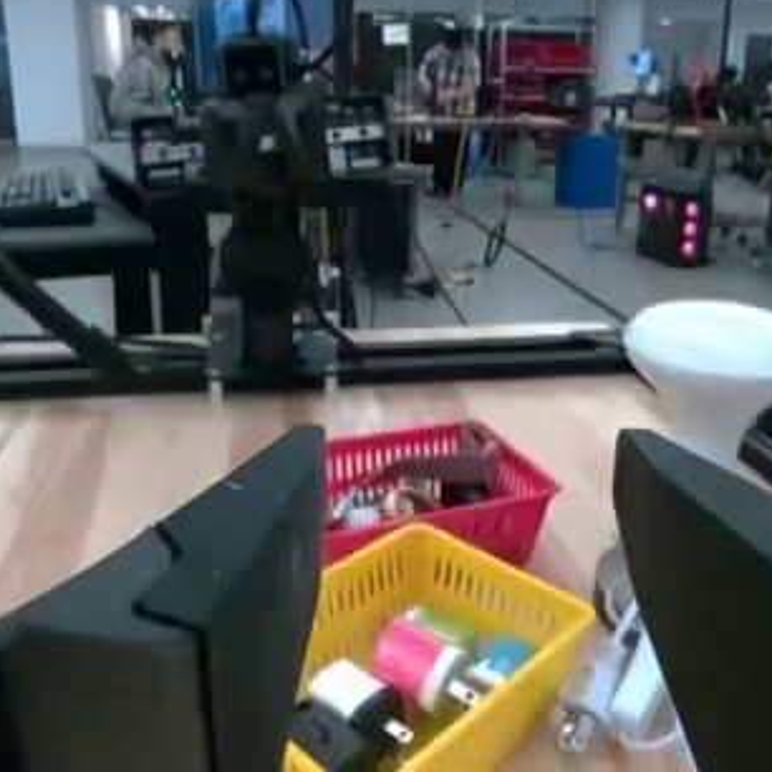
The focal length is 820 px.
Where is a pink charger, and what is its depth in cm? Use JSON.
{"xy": [420, 662], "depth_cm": 36.4}
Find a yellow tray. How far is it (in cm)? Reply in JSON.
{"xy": [420, 568], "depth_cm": 43.9}
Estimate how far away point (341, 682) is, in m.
0.36
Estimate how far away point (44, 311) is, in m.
0.73
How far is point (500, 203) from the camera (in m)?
5.15
